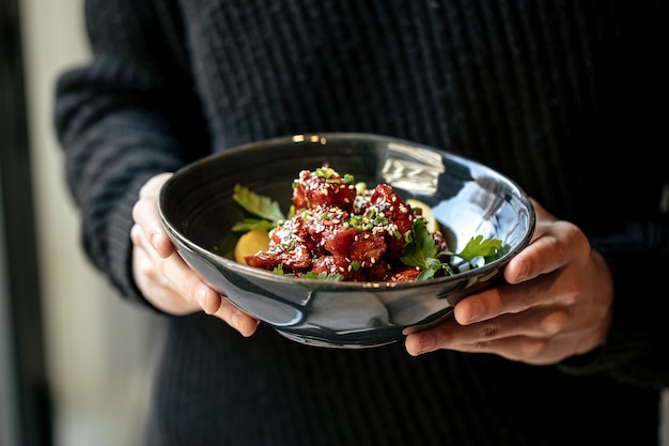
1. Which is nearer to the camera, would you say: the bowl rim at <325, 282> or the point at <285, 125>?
The bowl rim at <325, 282>.
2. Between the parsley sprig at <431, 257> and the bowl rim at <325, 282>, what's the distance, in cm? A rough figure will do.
Approximately 12 cm.
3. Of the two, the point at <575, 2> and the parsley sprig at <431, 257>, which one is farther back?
The point at <575, 2>.
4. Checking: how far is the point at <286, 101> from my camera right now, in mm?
Approximately 989 mm.
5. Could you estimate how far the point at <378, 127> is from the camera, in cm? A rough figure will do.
Approximately 99 cm.
